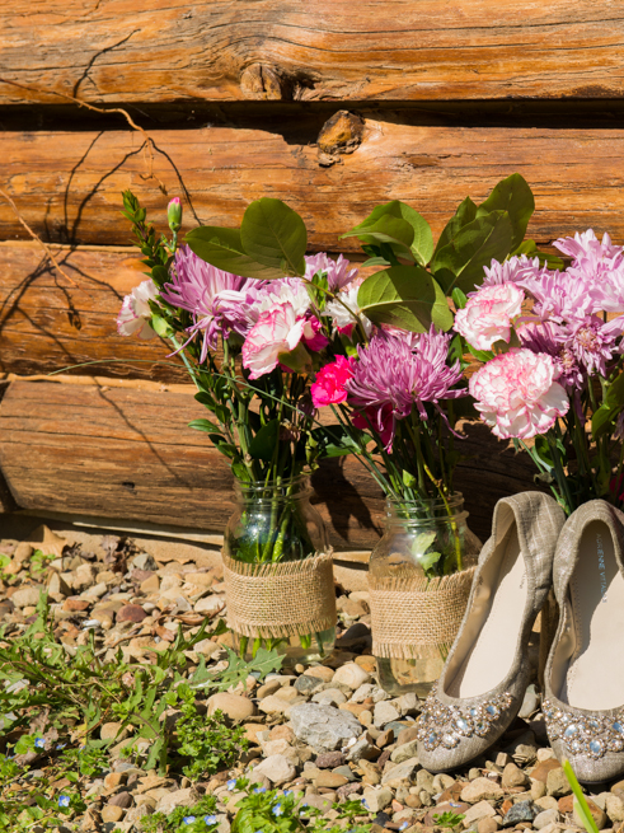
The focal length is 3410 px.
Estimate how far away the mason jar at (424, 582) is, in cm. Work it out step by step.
Edges: (452, 494), (400, 695)
Actual size ~ 16.0 cm
Size in the image = sqrt((452 - 400)**2 + (695 - 494)**2) = 208 px
Distance from the camera = focal length * actual size / size in the image = 3410 * 16.0 / 208 = 262.3 cm
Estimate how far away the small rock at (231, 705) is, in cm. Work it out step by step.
Edges: (208, 699), (254, 714)
Actual size ~ 3.8 cm
Size in the image = sqrt((254 - 208)**2 + (714 - 699)**2) = 48 px
Distance from the camera = focal length * actual size / size in the image = 3410 * 3.8 / 48 = 270.0 cm
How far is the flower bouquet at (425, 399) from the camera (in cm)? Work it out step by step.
Edges: (419, 212), (419, 690)
Actual size ~ 36.2 cm
Size in the image = 690 - 212 = 478 px
Distance from the camera = focal length * actual size / size in the image = 3410 * 36.2 / 478 = 258.2 cm
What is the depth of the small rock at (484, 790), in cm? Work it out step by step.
Edges: (460, 797), (503, 790)
Actual size ~ 3.2 cm
Size in the image = sqrt((503 - 460)**2 + (797 - 790)**2) = 44 px
Distance from the camera = focal length * actual size / size in the image = 3410 * 3.2 / 44 = 248.0 cm
